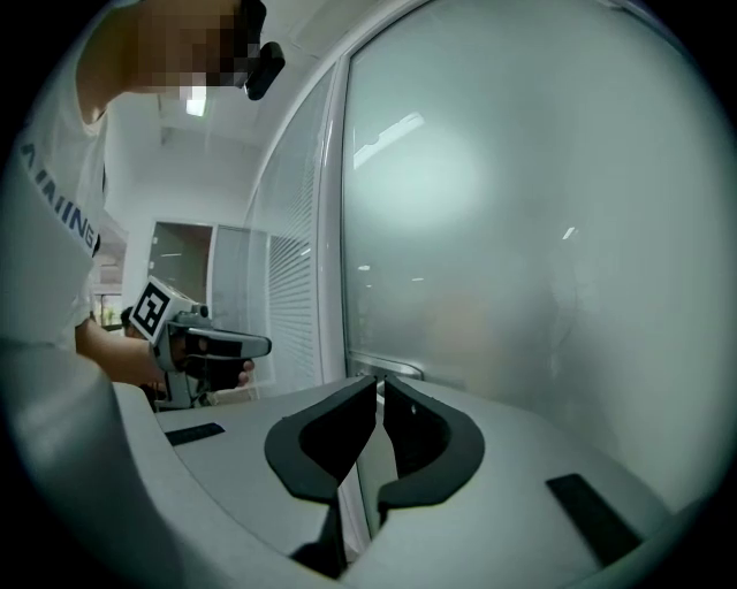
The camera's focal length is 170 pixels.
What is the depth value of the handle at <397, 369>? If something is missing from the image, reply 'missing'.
The handle at <397, 369> sits about 10.2 in away.
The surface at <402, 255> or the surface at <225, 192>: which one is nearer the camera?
That's the surface at <402, 255>.
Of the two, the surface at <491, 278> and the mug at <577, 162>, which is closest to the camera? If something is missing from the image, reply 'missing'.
missing
